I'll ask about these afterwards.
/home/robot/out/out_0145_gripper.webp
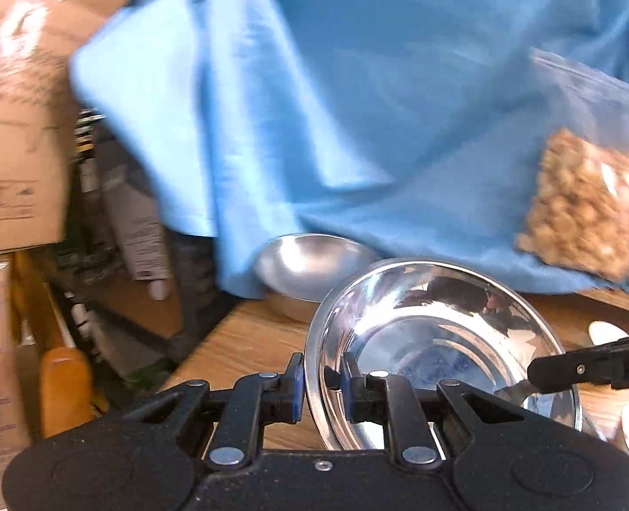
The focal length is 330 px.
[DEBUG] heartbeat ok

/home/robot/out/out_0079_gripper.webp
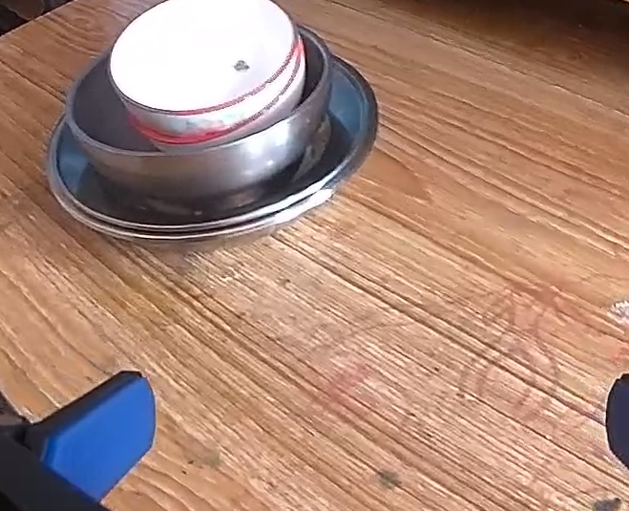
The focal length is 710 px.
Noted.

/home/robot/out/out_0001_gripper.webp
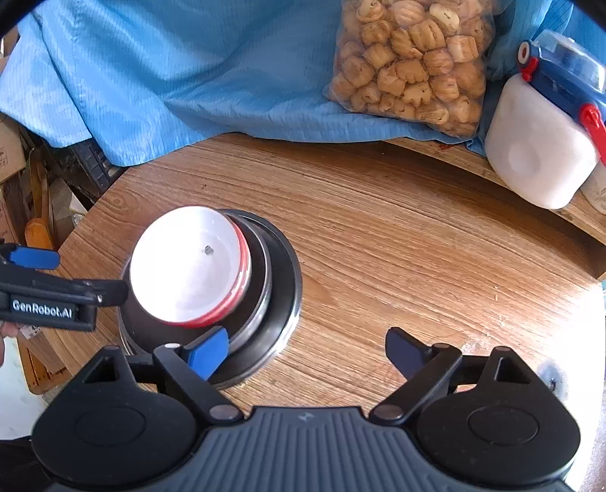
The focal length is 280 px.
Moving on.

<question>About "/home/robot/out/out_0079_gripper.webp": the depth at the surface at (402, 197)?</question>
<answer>About 34.5 centimetres.</answer>
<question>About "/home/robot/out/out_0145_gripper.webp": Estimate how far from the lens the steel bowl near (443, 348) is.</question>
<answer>About 17.8 centimetres.</answer>
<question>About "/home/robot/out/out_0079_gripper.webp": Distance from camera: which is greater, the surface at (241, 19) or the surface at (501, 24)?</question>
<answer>The surface at (501, 24).</answer>
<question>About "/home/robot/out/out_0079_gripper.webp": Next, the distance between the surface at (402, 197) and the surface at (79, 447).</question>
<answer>About 26.6 centimetres.</answer>
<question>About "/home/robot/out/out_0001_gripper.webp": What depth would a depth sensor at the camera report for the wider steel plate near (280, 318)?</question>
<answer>About 20.1 centimetres.</answer>
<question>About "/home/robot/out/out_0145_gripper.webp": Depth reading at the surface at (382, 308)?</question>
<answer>About 17.9 centimetres.</answer>
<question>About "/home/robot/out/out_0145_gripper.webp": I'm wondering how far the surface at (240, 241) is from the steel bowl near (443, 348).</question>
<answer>About 22.3 centimetres.</answer>
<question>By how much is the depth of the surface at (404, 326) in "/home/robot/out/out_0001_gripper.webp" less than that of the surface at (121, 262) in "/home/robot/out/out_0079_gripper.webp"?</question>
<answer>10.4 centimetres.</answer>
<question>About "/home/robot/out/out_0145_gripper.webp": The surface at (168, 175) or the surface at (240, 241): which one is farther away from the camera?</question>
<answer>The surface at (240, 241).</answer>
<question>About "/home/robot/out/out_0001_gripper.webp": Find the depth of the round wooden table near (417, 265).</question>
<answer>About 25.6 centimetres.</answer>
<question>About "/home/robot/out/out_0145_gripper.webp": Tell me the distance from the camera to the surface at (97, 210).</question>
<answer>About 49.2 centimetres.</answer>
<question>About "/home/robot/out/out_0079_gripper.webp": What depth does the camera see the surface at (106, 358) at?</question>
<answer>About 29.0 centimetres.</answer>
